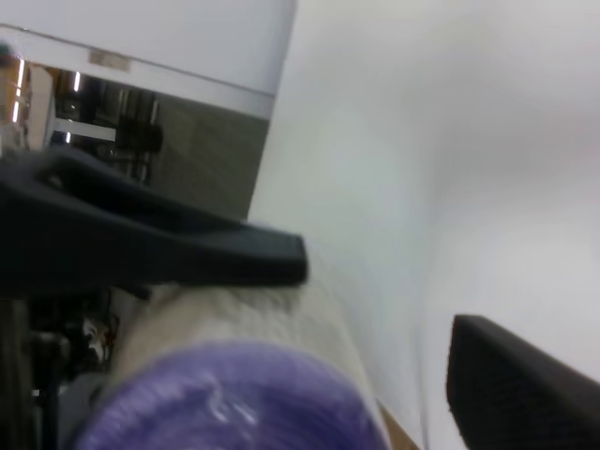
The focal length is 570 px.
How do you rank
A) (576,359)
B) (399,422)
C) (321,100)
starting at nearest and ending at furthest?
(576,359), (399,422), (321,100)

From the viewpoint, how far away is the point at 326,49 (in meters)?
0.600

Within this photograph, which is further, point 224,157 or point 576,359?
point 224,157

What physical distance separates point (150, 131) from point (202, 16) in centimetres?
276.2

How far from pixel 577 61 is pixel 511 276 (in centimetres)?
13.2

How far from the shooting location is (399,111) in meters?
0.478

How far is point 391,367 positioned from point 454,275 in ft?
0.316

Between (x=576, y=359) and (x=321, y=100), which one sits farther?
(x=321, y=100)

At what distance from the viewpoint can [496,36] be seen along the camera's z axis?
15.50 inches

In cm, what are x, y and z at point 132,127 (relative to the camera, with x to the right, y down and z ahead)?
(-103.3, -65.9, 346.0)

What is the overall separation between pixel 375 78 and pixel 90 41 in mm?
463

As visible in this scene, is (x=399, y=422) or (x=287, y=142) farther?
(x=287, y=142)

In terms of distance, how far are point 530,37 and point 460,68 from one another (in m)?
0.061

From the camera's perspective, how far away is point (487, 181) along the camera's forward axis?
1.265 feet

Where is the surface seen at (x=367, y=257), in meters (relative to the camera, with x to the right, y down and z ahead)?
(0.054, 0.017, 0.494)

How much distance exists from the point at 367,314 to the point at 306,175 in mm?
186

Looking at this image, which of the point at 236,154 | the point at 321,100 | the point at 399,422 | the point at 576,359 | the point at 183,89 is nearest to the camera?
the point at 576,359

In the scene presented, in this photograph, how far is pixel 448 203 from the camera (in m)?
0.416

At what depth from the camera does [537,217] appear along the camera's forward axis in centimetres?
34.8

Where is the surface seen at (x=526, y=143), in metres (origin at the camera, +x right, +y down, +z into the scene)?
(0.138, -0.058, 0.361)

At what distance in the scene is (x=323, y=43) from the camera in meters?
0.605

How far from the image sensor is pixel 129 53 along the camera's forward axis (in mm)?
816

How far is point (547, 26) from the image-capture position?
35.8 centimetres
